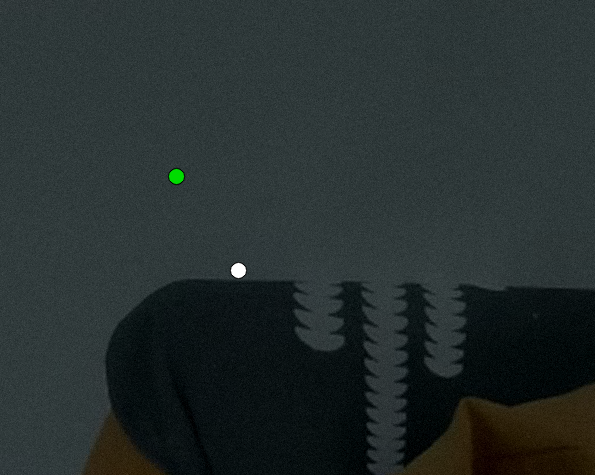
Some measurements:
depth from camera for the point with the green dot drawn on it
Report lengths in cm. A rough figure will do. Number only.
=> 39
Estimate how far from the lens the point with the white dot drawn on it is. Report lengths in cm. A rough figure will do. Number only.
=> 42
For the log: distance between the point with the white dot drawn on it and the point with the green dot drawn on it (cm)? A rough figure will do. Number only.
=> 12
